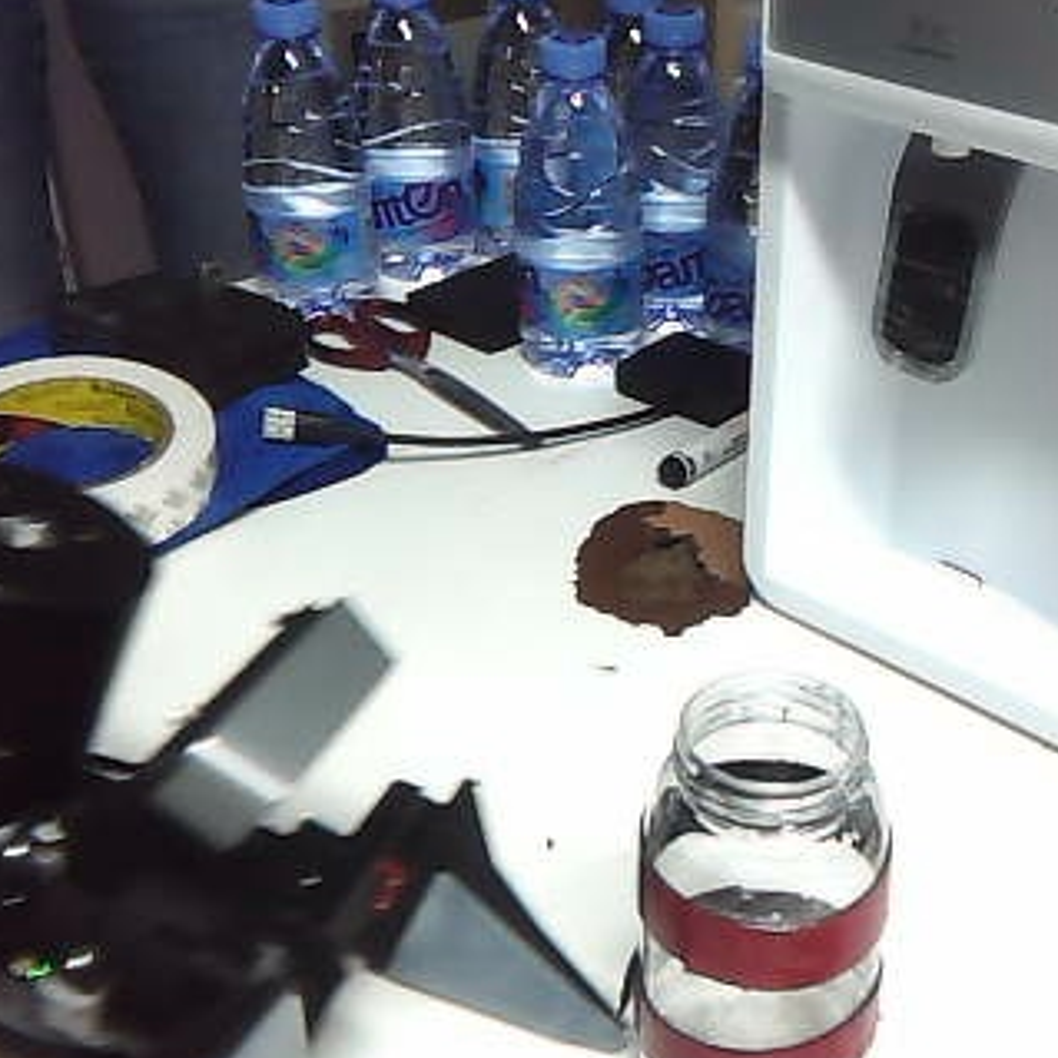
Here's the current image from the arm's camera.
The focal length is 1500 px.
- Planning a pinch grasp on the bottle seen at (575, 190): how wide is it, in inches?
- 2.4 inches
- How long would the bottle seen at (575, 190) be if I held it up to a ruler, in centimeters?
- 16.6 centimeters
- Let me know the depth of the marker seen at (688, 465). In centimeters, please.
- 70.8 centimeters
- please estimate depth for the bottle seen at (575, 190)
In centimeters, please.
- 75.4 centimeters
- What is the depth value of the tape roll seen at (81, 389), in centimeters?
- 67.2 centimeters
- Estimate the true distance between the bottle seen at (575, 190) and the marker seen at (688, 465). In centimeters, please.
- 16.0 centimeters
